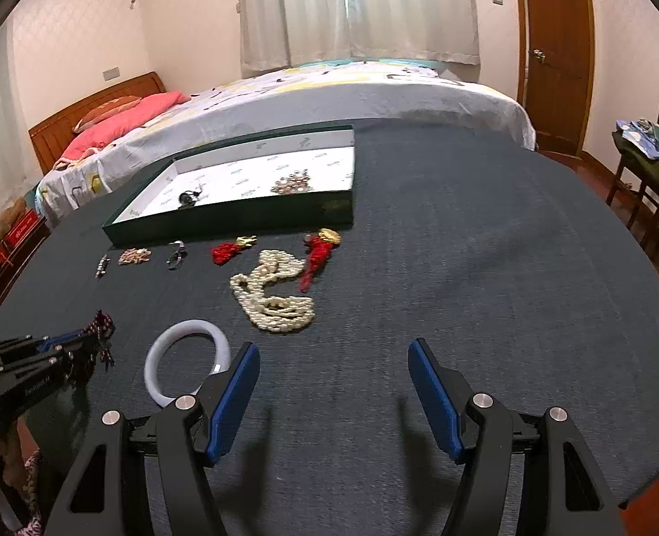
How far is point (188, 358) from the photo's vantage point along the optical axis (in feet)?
0.550

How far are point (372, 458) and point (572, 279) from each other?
20.9 centimetres

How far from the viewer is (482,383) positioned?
0.130 metres

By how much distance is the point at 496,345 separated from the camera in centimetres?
14.5

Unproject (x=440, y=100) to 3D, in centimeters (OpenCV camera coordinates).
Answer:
(24.4, -37.4, 50.3)

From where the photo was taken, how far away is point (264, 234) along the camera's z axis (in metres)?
0.256

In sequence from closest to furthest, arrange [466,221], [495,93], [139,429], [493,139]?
[139,429]
[466,221]
[493,139]
[495,93]

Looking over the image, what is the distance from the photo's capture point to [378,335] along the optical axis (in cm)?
16.5

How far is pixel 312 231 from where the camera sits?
0.251 meters

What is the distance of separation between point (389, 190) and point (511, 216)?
13.4cm

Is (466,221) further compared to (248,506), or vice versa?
(466,221)

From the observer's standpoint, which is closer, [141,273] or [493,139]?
[141,273]

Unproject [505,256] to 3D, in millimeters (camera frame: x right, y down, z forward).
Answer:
(144, -11, 197)

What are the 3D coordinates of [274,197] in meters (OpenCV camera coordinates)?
(-0.048, -0.062, 0.236)

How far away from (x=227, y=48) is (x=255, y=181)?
204.1 cm

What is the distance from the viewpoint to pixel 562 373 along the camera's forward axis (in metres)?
0.118

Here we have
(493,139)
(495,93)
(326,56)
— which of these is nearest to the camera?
(493,139)

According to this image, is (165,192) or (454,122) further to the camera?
(454,122)

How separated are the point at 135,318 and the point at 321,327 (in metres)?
0.170

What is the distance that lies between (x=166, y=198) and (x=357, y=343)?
1.209ft

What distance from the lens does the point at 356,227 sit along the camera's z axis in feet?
0.808

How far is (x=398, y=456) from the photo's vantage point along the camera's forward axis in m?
0.112

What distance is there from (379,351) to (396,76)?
0.830 m
